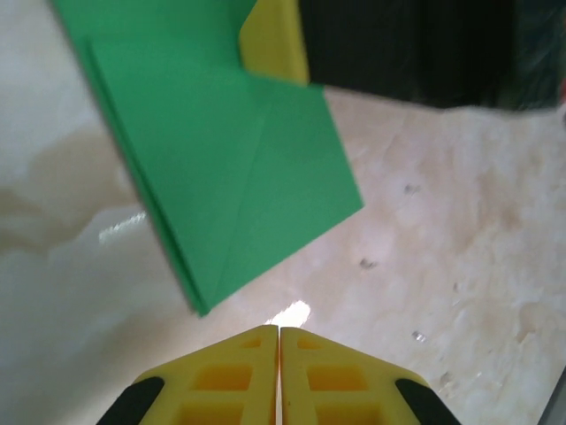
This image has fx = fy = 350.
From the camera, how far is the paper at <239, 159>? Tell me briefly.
Approximately 13.3 cm.
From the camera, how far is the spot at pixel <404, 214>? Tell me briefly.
Approximately 18.7 cm.
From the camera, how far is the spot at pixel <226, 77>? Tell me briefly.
Approximately 13.2 cm.
